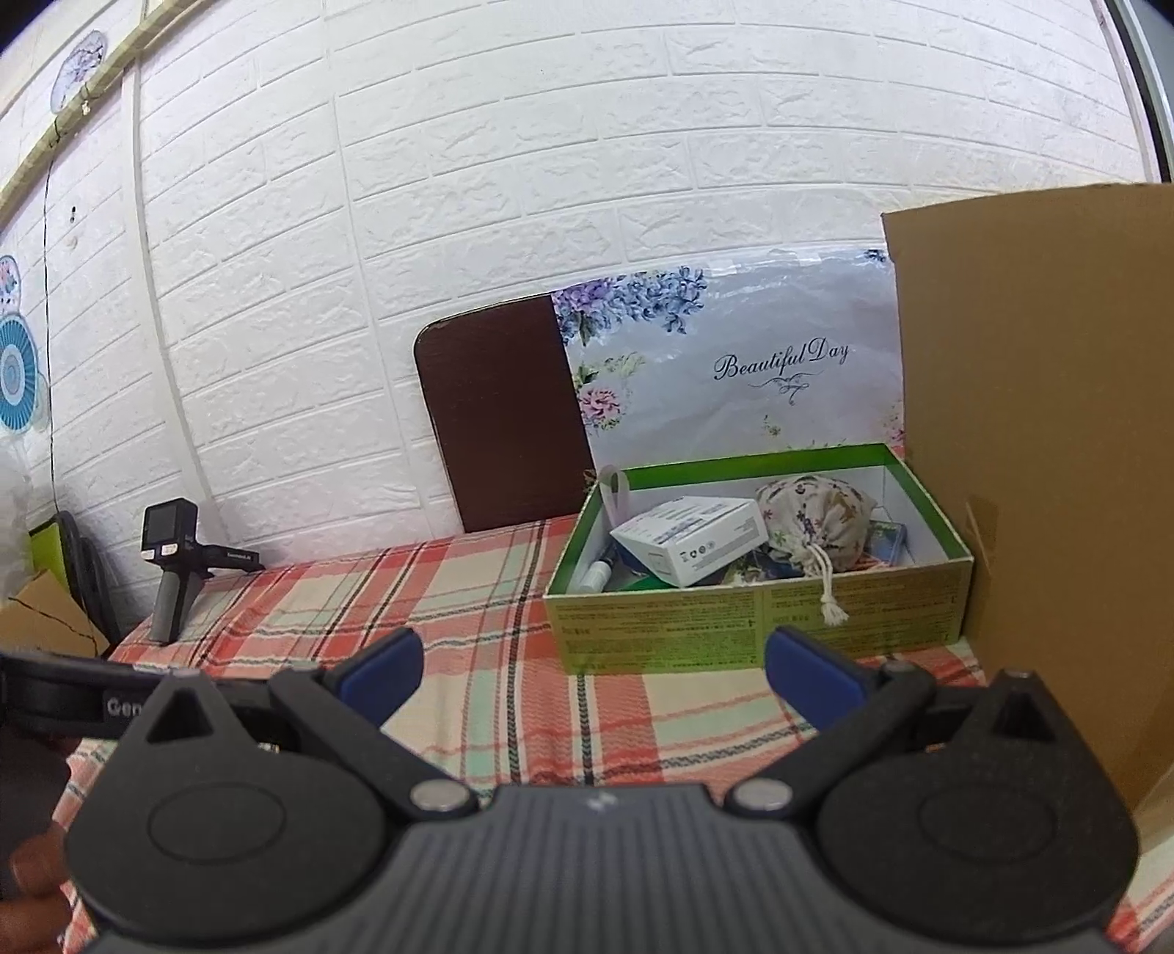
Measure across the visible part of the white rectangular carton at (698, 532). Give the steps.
True span ≈ 9.0 cm
Edge pixels: (640, 561), (756, 504)
Apparent span = √((756 − 640)² + (561 − 504)²) = 129 px
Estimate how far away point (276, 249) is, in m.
0.516
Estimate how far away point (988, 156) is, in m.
0.500
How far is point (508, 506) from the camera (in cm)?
63.3
